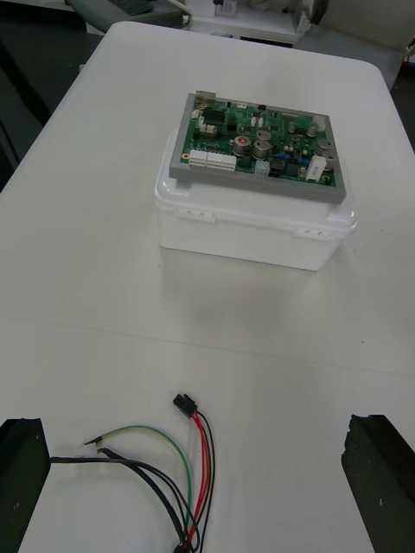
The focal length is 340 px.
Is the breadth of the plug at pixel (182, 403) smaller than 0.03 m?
yes
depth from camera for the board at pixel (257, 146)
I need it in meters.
About 0.378 m.
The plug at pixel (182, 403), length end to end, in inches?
Somewhere around 1.0 in.
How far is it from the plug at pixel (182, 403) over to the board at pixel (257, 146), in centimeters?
Straight line: 29.3 cm.
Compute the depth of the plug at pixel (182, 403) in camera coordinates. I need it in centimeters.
Its depth is about 35.7 cm.
